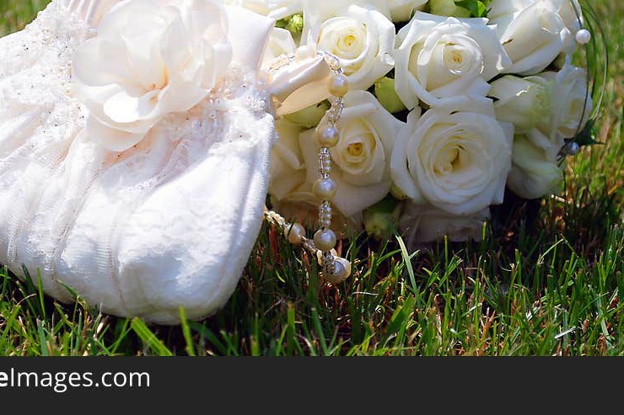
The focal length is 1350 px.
Quick one: depth of the bridal bouquet?
(a) 0.169 meters (b) 0.356 meters (c) 0.748 meters

c

Where along the depth axis is the fabric rose on purse at pixel (150, 62), counting from the camera?
(a) 1.503 meters (b) 3.193 meters (c) 0.708 meters (d) 0.333 meters

c

closer to camera: the spot at pixel (452, 220) or the spot at pixel (152, 276)?
(a) the spot at pixel (452, 220) (b) the spot at pixel (152, 276)

b

